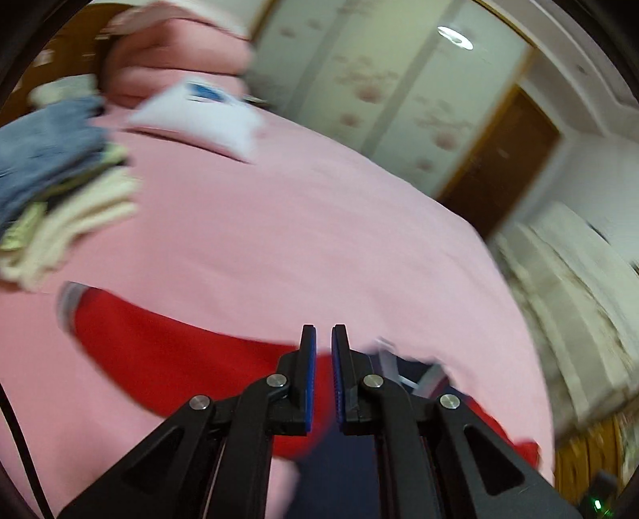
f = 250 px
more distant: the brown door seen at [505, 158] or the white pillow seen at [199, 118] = brown door
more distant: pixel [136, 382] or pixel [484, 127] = pixel [484, 127]
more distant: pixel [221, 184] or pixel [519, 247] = pixel [519, 247]
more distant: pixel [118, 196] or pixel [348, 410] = pixel [118, 196]
